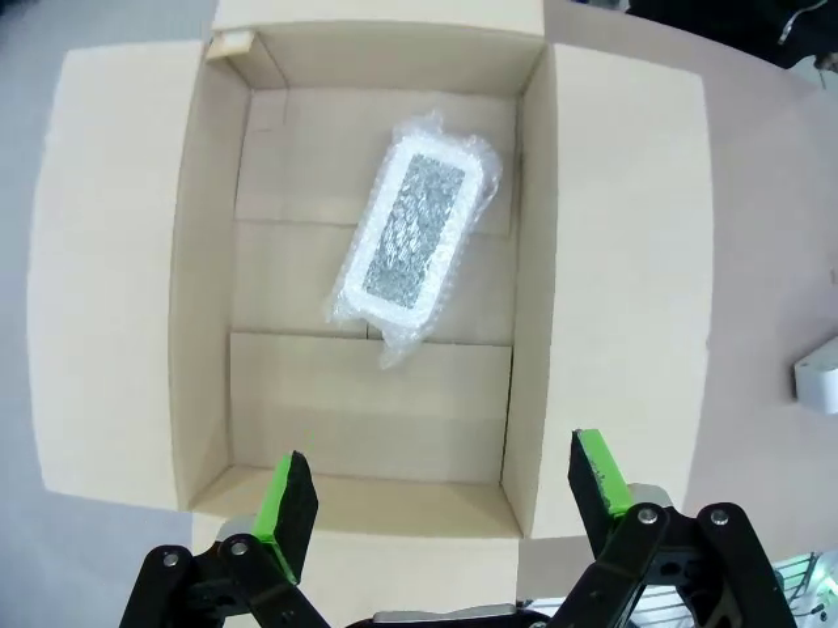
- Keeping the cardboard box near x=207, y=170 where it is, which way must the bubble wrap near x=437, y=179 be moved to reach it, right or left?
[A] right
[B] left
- [B] left
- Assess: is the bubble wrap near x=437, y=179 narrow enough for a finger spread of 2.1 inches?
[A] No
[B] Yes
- [A] No
